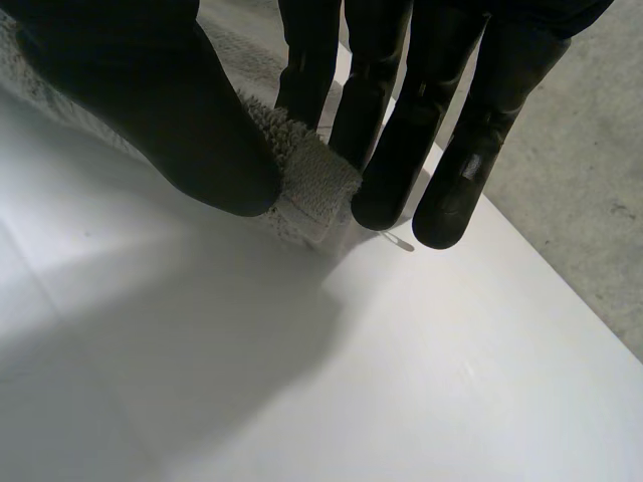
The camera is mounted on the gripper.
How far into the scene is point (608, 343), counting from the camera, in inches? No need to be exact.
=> 19 in.
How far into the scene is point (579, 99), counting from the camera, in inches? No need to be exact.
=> 19 in.
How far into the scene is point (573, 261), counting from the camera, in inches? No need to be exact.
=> 21 in.
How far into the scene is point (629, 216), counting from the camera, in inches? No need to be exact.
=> 19 in.
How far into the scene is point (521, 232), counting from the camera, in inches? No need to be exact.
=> 22 in.
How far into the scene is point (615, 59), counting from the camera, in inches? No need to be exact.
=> 18 in.
